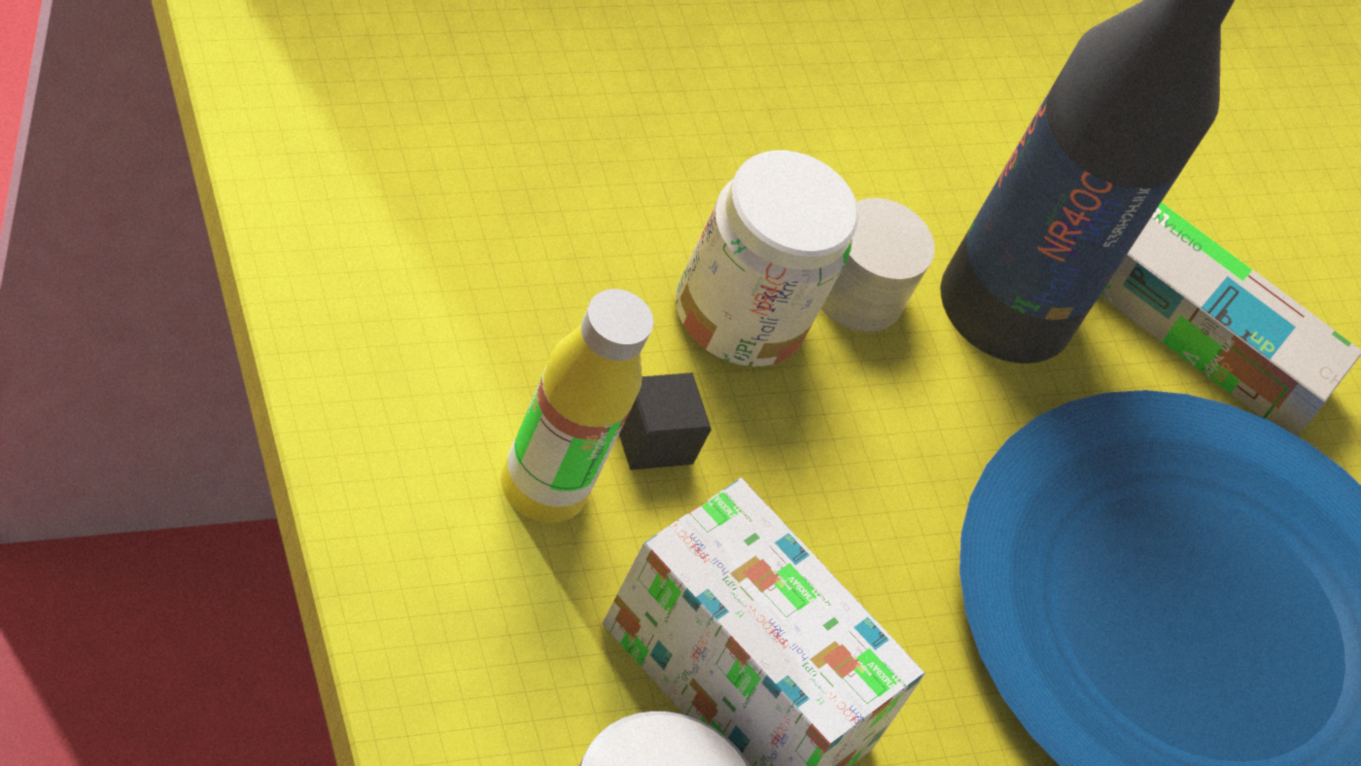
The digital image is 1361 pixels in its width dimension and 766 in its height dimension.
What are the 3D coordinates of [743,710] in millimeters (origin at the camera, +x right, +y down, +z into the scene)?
(28, 148, 1392)

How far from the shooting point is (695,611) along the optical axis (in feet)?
4.54

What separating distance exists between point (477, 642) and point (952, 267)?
1.154ft

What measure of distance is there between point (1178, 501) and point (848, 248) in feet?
0.74

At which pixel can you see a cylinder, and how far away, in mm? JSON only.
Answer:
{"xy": [880, 266], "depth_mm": 1558}

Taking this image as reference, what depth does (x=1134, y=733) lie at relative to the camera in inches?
58.60

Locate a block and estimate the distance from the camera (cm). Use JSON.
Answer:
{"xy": [665, 423], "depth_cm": 148.0}

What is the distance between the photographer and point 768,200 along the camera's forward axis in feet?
4.90

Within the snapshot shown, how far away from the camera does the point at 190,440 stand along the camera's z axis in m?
2.26

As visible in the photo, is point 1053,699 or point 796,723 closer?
point 796,723

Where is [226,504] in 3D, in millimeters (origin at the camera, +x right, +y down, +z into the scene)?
(-345, 92, 2347)

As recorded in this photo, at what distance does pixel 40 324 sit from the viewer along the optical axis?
2.08m

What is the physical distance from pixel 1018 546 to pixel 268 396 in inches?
14.80

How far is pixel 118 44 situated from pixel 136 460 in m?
0.48

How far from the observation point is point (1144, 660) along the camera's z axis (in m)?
1.52

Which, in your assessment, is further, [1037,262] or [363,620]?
[1037,262]

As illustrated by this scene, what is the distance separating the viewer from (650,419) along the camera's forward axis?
4.853ft

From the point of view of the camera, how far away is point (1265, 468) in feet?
5.26

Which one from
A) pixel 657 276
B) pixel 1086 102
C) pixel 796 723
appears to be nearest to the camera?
pixel 796 723
